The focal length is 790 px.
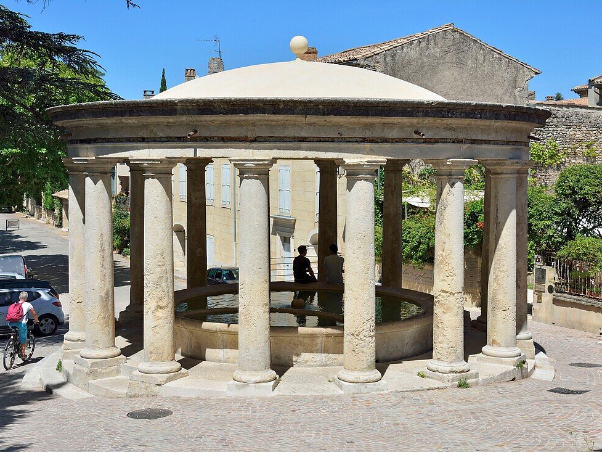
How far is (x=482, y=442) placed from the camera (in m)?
10.9

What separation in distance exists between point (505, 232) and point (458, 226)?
1499 millimetres

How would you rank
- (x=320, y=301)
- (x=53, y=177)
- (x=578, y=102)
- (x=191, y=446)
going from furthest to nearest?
(x=578, y=102)
(x=53, y=177)
(x=320, y=301)
(x=191, y=446)

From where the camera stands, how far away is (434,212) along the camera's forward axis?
2931 centimetres

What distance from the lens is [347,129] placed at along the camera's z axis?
1302 centimetres

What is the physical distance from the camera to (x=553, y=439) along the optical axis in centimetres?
1094

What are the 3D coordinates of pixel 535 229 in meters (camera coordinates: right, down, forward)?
(8.34, 0.11, 27.91)

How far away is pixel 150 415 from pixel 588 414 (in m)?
6.84

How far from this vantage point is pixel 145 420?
12073 millimetres

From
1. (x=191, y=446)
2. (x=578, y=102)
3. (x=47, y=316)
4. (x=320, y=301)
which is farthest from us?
(x=578, y=102)

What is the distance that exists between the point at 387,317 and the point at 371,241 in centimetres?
403

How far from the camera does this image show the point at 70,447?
11.0m

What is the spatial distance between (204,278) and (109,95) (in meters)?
7.72

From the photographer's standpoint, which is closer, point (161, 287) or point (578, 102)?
point (161, 287)

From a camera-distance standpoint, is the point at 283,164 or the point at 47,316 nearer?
the point at 47,316

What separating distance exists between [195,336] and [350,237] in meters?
3.95

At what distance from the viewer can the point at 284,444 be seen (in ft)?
35.5

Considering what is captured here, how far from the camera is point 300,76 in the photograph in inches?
572

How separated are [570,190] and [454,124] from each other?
16024mm

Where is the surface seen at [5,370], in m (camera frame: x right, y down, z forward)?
(-6.57, 3.21, 17.52)

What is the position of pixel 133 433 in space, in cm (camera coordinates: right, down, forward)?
(-245, 303, 1150)

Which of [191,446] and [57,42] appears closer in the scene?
[191,446]

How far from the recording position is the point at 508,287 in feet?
48.5
